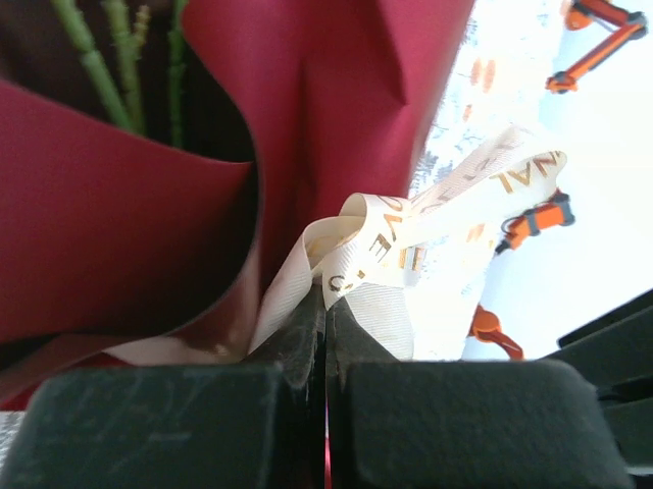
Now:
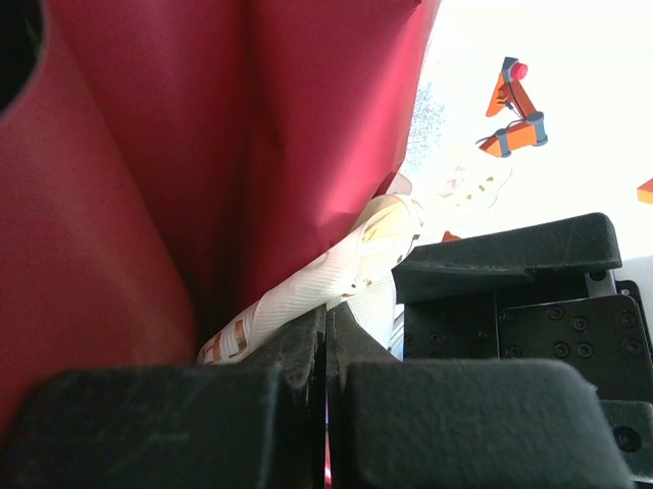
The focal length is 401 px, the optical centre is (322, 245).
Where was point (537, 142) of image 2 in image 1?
[565, 222]
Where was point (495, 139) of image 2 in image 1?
[524, 219]
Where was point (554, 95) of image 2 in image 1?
[578, 179]
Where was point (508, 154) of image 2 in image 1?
[537, 233]
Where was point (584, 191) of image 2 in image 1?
[617, 269]
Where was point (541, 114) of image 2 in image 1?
[567, 196]
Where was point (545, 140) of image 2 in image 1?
[573, 220]
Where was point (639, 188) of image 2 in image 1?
out of view
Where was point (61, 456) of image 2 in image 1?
on the gripper
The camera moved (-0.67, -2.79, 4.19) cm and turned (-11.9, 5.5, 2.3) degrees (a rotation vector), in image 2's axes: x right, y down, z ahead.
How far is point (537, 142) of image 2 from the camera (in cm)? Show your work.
Match in image 1: (565, 222)
Lens distortion: small
With the camera's turn undone = (565, 222) rotated by (11.9, -5.5, -2.3) degrees = (520, 131)
Parallax in x = 520 - 537 = -17 px
Pixels from centre = 520 - 322 = 198 px
Depth = (focal length × move right - pixels from centre × move ahead) / parallax = (401 × (-0.67) - 198 × 4.19) / (-17) = (-268.67 - 829.62) / (-17) = -1098.29 / (-17) = 64.6 cm
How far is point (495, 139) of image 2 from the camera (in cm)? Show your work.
Match in image 1: (524, 219)
Lens distortion: small
With the camera's turn undone = (524, 219) rotated by (11.9, -5.5, -2.3) degrees = (481, 129)
Parallax in x = 481 - 495 = -14 px
Pixels from centre = 481 - 322 = 159 px
Depth = (focal length × move right - pixels from centre × move ahead) / parallax = (401 × (-0.67) - 159 × 4.19) / (-14) = (-268.67 - 666.21) / (-14) = -934.88 / (-14) = 66.8 cm
